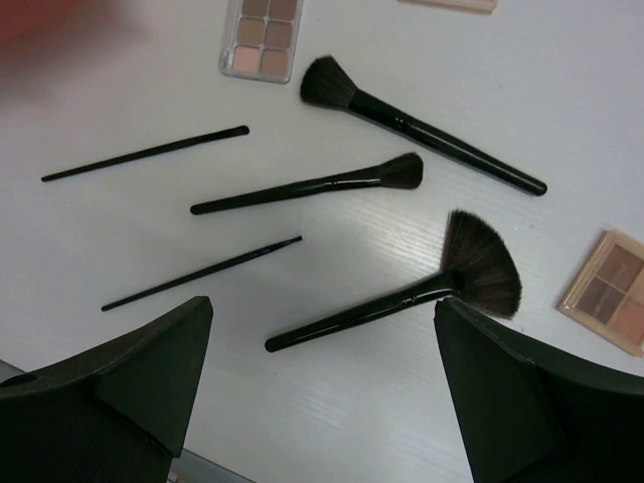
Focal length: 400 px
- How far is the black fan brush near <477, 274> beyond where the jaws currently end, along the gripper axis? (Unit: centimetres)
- Approximately 8.7 cm
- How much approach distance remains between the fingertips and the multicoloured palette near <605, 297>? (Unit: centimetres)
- Approximately 7.2 cm
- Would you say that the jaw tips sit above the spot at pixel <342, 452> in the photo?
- Yes
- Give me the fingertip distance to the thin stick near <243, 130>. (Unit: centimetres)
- Approximately 19.0 cm
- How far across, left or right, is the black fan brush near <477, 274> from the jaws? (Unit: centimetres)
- 10.9 cm right
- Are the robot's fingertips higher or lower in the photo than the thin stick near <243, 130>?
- Lower
